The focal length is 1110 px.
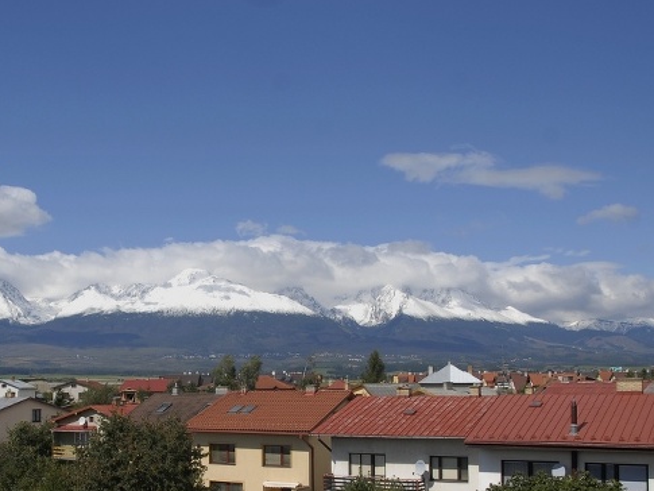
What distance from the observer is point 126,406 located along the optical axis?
70930 millimetres

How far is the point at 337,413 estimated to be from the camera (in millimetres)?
44242

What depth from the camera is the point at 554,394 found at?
41717 mm

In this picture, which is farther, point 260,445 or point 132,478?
point 260,445

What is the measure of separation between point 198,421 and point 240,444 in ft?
8.35

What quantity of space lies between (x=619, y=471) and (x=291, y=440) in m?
14.8

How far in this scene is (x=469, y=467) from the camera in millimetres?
39327

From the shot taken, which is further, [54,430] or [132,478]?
[54,430]

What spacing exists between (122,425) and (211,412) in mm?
11516

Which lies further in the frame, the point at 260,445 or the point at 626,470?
the point at 260,445

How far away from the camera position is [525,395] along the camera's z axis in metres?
41.5

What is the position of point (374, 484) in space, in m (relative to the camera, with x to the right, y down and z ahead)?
(1.41, 7.23, 33.76)

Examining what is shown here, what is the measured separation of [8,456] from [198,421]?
14.4 m

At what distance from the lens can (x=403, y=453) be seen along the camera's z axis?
40.6m

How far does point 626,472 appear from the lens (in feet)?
116

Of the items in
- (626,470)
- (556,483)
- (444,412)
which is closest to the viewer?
(556,483)

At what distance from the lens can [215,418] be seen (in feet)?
159

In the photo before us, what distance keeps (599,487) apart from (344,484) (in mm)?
9545

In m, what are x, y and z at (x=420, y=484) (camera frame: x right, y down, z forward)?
(3.23, 8.36, 39.18)

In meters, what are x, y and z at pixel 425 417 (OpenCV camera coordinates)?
(3.63, 6.38, 41.64)

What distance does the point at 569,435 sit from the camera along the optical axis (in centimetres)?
3654

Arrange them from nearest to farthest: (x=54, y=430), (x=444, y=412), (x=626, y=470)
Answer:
(x=626, y=470), (x=444, y=412), (x=54, y=430)

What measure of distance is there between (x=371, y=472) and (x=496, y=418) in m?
5.15
